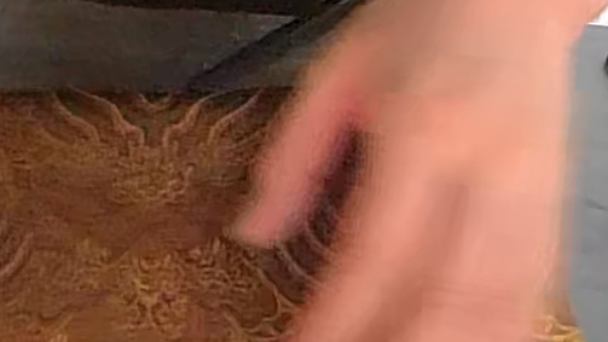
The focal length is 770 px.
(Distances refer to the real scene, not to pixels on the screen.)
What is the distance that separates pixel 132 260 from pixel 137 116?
61 millimetres

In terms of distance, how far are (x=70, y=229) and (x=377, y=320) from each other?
13.2 centimetres

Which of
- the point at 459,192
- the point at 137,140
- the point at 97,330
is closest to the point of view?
the point at 459,192

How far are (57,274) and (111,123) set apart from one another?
0.216ft

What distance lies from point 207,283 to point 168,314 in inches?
0.73

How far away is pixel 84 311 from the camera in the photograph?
0.276m

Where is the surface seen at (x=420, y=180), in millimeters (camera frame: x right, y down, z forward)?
(31, 3, 219)

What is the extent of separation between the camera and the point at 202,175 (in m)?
0.301

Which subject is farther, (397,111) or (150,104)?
(150,104)

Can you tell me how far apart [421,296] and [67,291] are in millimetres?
137

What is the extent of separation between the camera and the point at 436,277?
0.213 metres

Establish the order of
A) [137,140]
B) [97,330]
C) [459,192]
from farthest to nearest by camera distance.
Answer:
[137,140], [97,330], [459,192]

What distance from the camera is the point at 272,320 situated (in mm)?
280

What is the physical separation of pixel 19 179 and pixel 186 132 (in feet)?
0.228

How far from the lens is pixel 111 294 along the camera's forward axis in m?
0.280

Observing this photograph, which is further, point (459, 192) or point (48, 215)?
point (48, 215)

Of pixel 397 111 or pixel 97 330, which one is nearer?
pixel 397 111

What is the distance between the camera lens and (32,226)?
0.939 ft

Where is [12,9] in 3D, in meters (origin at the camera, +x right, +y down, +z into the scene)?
(-0.209, -0.117, 0.529)

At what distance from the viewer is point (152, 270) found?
284 millimetres

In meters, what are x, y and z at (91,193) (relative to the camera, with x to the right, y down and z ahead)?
(-0.084, 0.009, 0.294)

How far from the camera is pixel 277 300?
0.929ft

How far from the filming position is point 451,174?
22.2 centimetres
